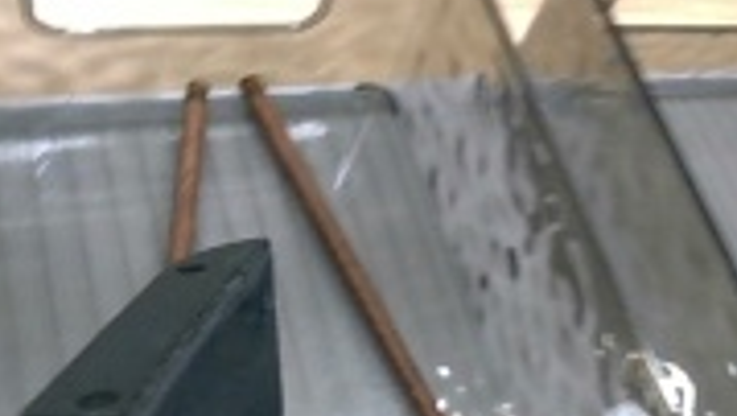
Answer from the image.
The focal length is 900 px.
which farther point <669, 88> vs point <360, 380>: point <669, 88>
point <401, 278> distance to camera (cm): 28.5
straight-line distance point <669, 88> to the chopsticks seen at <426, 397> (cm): 18.6
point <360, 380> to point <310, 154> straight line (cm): 8.1
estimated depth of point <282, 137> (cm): 29.8
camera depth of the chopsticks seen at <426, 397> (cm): 26.0
